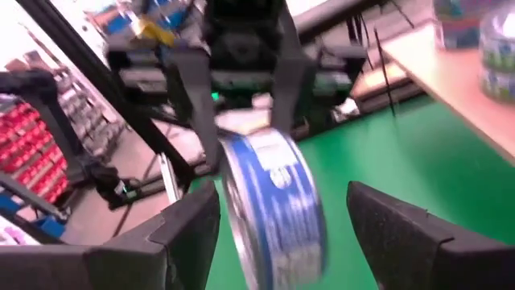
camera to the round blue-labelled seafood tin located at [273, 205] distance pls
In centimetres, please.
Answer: 11.2 cm.
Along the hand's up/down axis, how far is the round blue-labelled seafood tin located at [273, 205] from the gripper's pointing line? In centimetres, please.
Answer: 0.7 cm down.
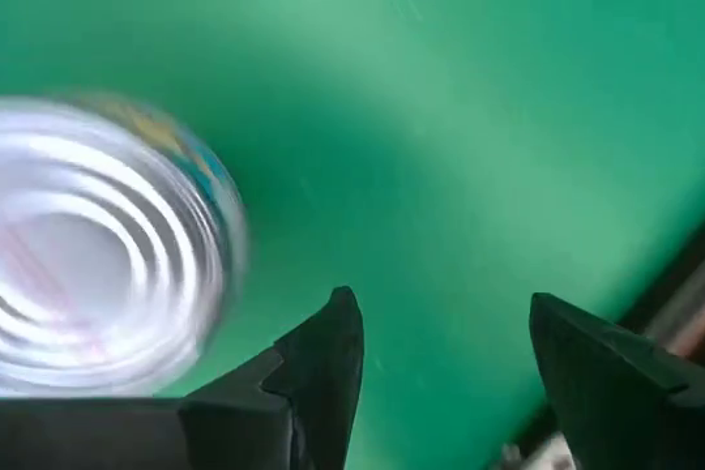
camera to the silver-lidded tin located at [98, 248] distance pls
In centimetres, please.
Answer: 9.8 cm.
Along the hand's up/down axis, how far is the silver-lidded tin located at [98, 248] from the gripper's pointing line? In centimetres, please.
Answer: 1.9 cm up.
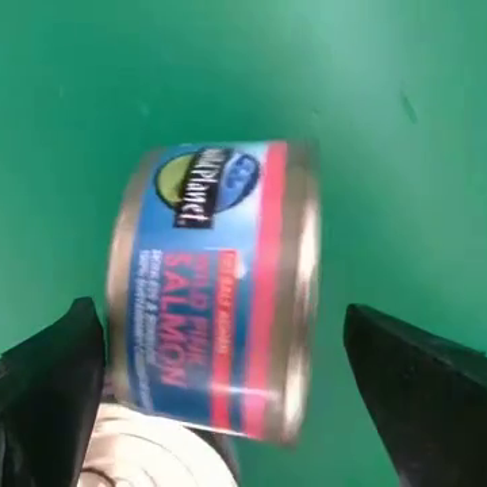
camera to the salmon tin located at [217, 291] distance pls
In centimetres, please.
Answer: 8.4 cm.
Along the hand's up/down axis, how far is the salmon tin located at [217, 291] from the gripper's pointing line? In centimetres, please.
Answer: 1.8 cm up.
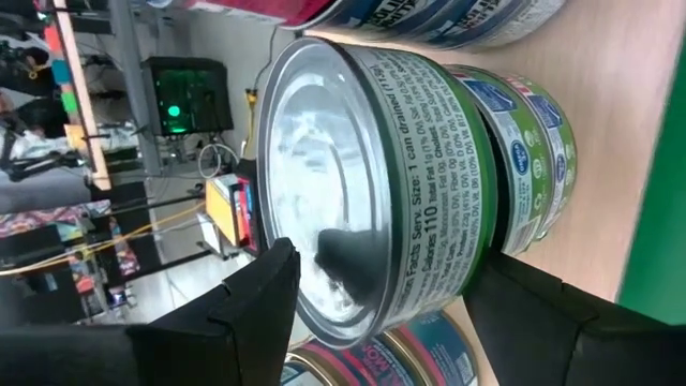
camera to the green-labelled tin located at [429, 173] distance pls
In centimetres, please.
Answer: 7.7 cm.
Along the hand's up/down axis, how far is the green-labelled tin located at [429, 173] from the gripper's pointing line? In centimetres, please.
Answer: 3.4 cm up.
